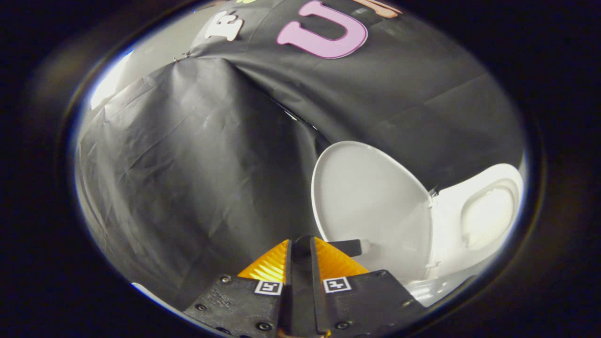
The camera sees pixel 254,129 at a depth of 39.7 cm.
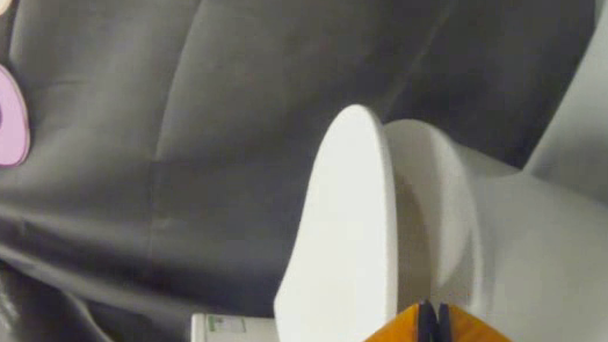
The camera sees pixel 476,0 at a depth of 39.3 cm.
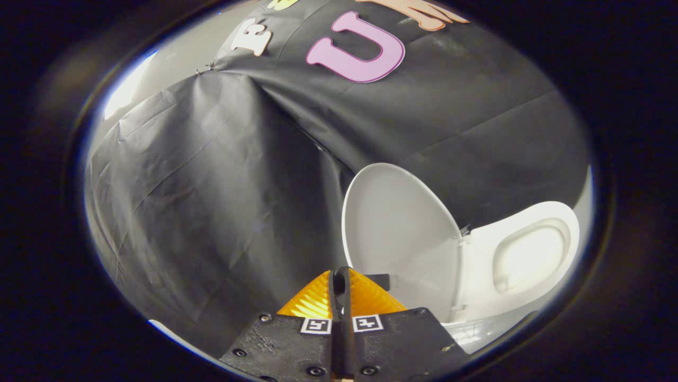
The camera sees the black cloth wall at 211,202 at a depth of 37.2 cm.
